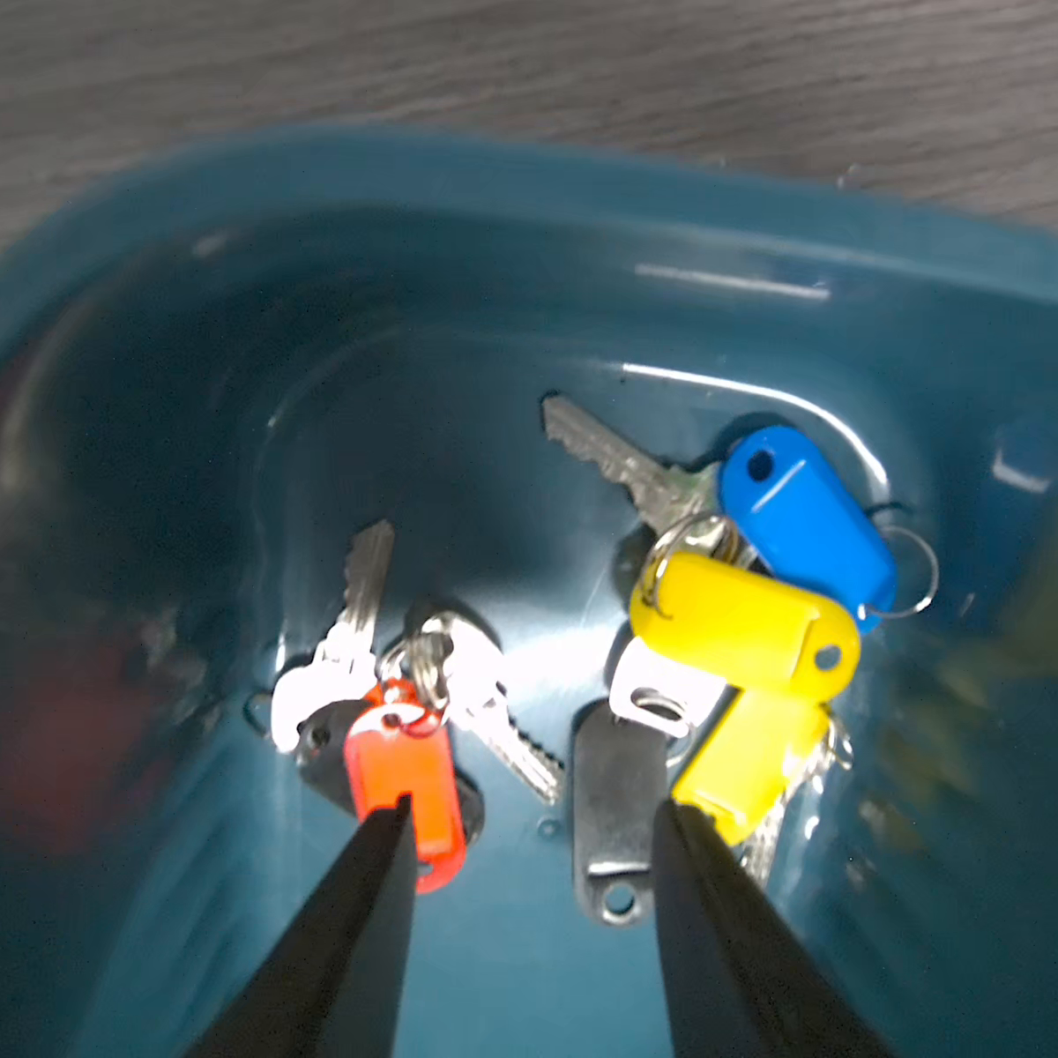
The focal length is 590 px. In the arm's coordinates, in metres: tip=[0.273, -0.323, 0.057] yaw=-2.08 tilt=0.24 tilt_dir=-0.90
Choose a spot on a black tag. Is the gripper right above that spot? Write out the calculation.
Black tag: pixel (614, 805)
Spot straight below the gripper: (504, 710)
Offset right in the picture: about 0.025 m
Offset up in the picture: about -0.023 m
Picture right, in the arm's axes = (cos(yaw), sin(yaw)) = (cos(-2.08), sin(-2.08)) = (-0.487, -0.873)
Picture up, in the arm's axes = (-sin(yaw), cos(yaw)) = (0.873, -0.487)
Move = offset right * picture right + offset up * picture up = 0.025 * (-0.487, -0.873) + (-0.023) * (0.873, -0.487) = (-0.032, -0.011) m
Goal = tip + move = (0.273, -0.323) + (-0.032, -0.011) = (0.241, -0.334) m
Distance to move = sqrt((-0.032)^2 + (-0.011)^2) = 0.034 m
Lined up (within 0.02 m)? 0.034 >= 0.02, so no
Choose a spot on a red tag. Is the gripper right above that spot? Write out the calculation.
Red tag: pixel (407, 770)
Spot straight below the gripper: (504, 710)
Offset right in the picture: about -0.021 m
Offset up in the picture: about -0.009 m
Picture right, in the arm's axes = (cos(yaw), sin(yaw)) = (cos(-2.08), sin(-2.08)) = (-0.487, -0.873)
Picture up, in the arm's axes = (-sin(yaw), cos(yaw)) = (0.873, -0.487)
Move = offset right * picture right + offset up * picture up = -0.021 * (-0.487, -0.873) + (-0.009) * (0.873, -0.487) = (0.002, 0.023) m
Goal = tip + move = (0.273, -0.323) + (0.002, 0.023) = (0.275, -0.300) m
Distance to move = sqrt(0.002^2 + 0.023^2) = 0.023 m
Lined up (within 0.02 m)? 0.023 >= 0.02, so no
